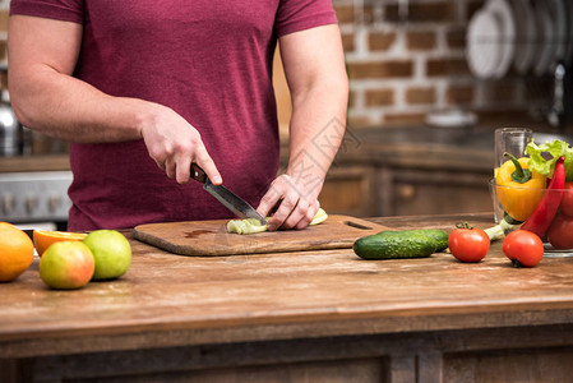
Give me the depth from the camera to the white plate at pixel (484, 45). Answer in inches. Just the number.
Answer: 163.0
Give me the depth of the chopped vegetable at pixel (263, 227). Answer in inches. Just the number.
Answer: 90.8
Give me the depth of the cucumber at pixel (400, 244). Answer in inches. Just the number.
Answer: 83.9
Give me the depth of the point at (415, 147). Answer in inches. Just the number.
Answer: 142.9
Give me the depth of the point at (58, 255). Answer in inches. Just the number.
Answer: 76.1
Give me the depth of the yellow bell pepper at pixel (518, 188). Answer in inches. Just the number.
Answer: 84.9
